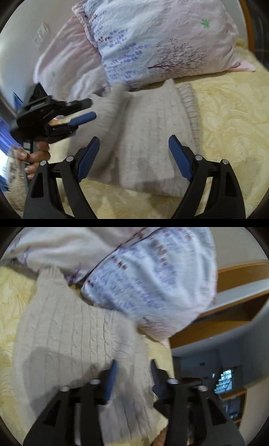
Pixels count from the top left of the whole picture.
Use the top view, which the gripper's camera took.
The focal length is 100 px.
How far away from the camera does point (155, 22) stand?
15.2 centimetres

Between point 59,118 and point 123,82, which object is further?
point 59,118

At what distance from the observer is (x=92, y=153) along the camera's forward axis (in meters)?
0.090

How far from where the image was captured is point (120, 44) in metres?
0.211

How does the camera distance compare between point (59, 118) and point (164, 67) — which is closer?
point (164, 67)

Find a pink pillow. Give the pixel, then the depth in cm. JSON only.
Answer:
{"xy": [67, 59], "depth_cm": 27.2}

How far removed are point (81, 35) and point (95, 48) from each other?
76mm

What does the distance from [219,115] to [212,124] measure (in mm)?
23

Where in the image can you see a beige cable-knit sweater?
(151,134)

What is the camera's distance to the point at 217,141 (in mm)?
116

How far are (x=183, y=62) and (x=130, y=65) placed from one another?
0.410 feet

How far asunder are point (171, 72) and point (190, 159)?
0.199 metres

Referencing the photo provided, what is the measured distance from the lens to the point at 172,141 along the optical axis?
0.336 feet

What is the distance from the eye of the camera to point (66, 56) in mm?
267

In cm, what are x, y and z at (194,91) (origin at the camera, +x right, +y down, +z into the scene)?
(13.0, -3.9, 19.7)

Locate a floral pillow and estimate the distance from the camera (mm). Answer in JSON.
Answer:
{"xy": [160, 42], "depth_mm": 177}

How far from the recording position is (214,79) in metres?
0.182

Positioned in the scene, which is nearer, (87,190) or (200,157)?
(200,157)

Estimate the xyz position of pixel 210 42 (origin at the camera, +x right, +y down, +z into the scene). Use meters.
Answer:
(0.157, -0.139, 0.136)

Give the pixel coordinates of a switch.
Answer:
(41, 35)

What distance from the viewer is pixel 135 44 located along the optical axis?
0.197 metres

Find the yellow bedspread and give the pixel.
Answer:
[231,118]
